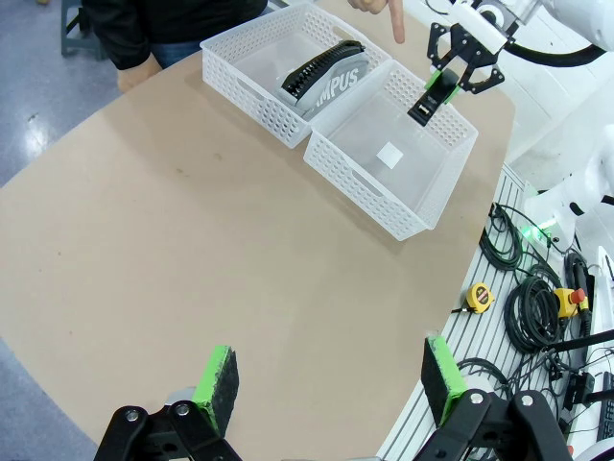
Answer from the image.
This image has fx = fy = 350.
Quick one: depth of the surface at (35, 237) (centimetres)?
33.7 cm

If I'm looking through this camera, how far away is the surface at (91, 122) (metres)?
0.416 m

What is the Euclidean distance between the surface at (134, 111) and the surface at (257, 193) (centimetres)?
22.5 cm

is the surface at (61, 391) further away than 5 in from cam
Yes

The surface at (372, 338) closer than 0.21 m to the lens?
No

